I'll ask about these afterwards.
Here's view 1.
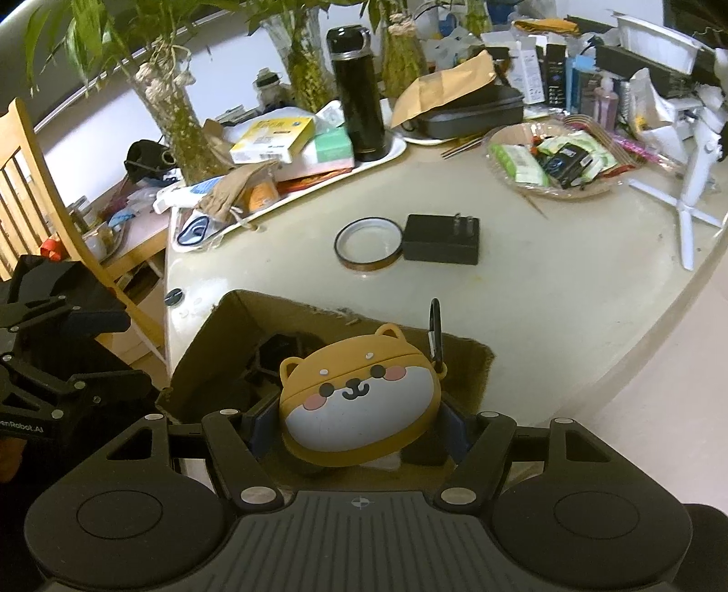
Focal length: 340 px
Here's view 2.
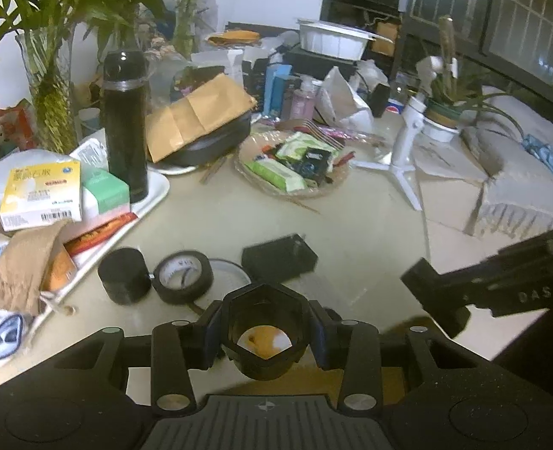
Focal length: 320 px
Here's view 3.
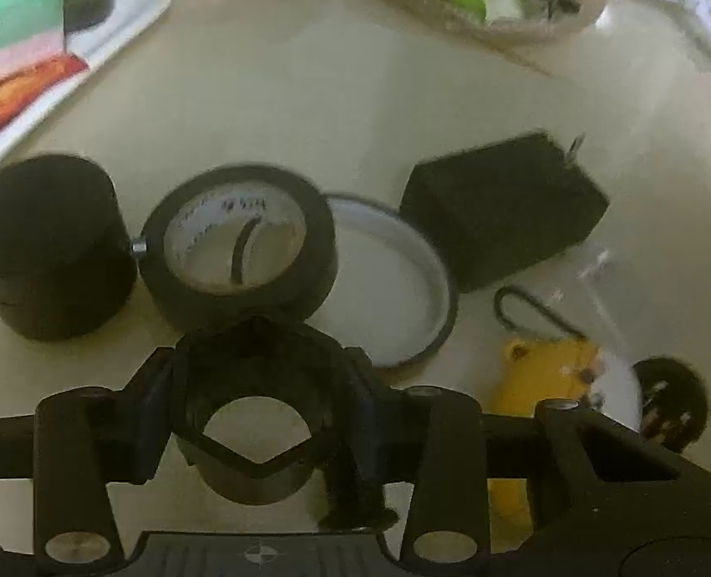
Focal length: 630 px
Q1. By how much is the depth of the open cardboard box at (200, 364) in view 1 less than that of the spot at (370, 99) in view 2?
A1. 0.772 metres

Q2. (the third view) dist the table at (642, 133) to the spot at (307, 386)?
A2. 0.321 metres

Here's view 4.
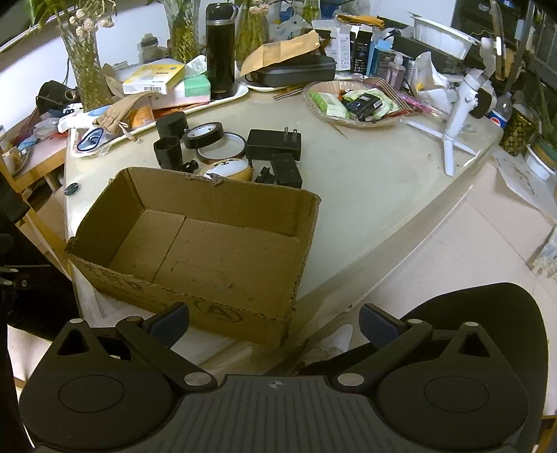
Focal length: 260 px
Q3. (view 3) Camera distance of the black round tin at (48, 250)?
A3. 0.178 metres

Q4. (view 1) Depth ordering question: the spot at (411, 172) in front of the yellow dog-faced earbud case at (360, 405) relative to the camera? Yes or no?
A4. No

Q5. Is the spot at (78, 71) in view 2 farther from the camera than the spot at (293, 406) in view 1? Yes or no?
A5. Yes

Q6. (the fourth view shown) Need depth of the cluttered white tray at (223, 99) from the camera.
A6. 0.509 metres

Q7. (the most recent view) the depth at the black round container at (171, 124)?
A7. 0.394 metres

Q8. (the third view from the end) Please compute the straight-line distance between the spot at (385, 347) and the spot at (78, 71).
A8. 1.222 metres

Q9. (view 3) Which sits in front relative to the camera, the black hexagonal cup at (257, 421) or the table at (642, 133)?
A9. The black hexagonal cup

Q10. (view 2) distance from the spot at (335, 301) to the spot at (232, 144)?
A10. 0.371 metres

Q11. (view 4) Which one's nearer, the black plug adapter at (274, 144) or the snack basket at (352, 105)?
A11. The black plug adapter

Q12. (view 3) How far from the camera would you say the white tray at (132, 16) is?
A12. 0.311 metres

